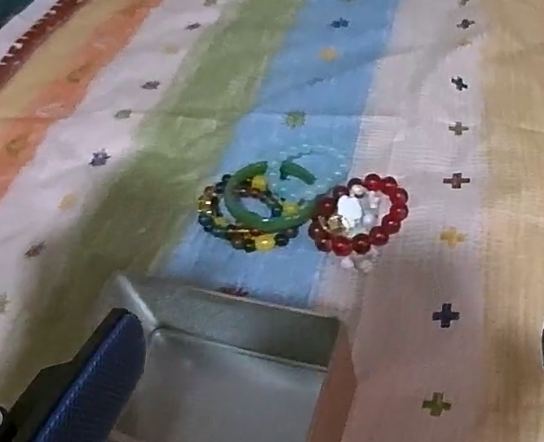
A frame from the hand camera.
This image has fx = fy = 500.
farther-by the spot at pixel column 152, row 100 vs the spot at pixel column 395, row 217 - 168 millimeters
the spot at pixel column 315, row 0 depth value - 569 millimeters
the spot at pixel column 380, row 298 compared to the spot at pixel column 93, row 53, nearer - the spot at pixel column 380, row 298
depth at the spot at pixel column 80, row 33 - 664 millimeters
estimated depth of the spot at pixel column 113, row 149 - 466 millimeters
